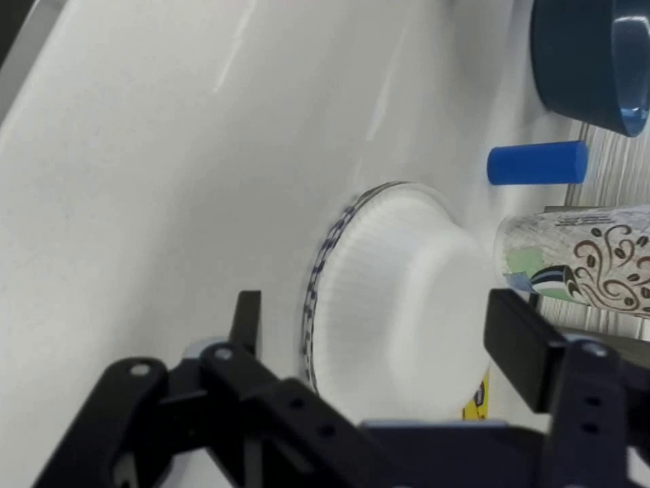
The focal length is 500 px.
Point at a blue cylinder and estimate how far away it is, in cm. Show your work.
Pixel: (536, 163)
Endpoints: (536, 144), (538, 184)
Size in pixels = √((538 - 536)² + (184 - 144)²) = 40 px
Physical size ≈ 2.9 cm
Distance from the camera = focal length · physical size / size in pixels = 500 · 2.9 / 40 = 36.2 cm
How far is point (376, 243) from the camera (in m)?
0.250
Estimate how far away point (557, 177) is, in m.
0.351
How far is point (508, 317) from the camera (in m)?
0.149
